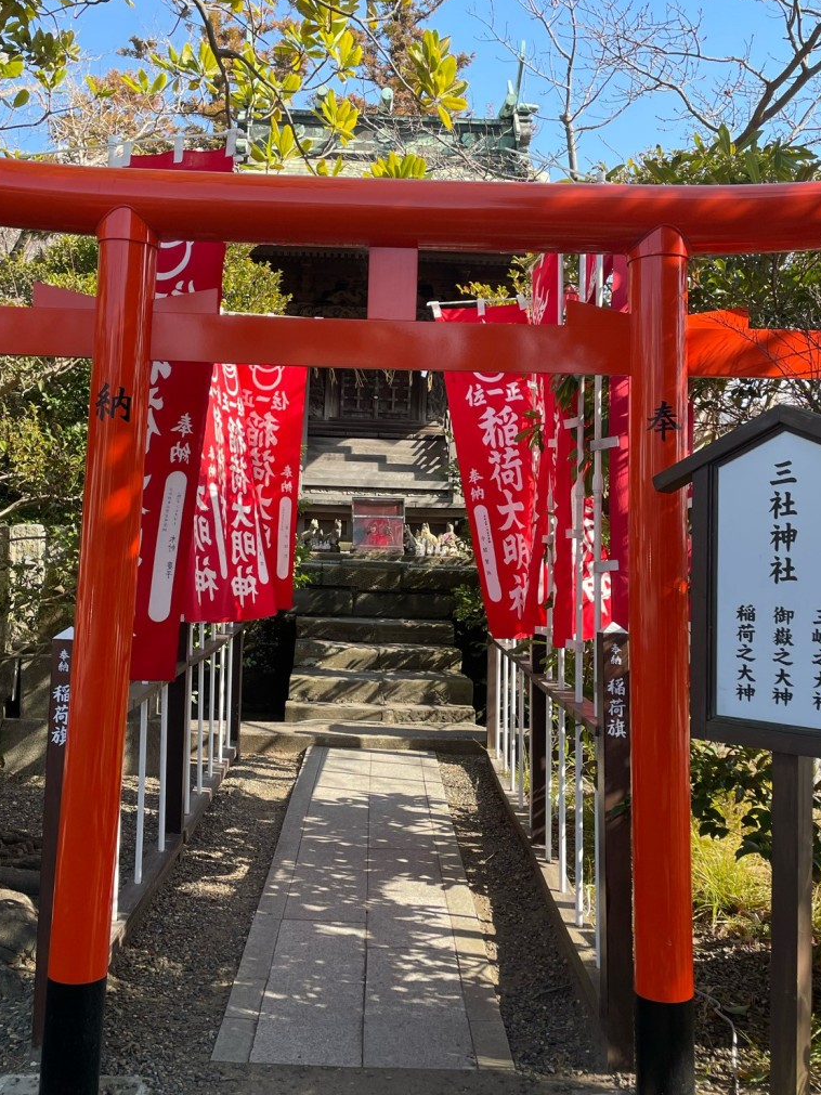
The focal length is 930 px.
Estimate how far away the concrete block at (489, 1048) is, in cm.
334.5
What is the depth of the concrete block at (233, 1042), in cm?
329.7
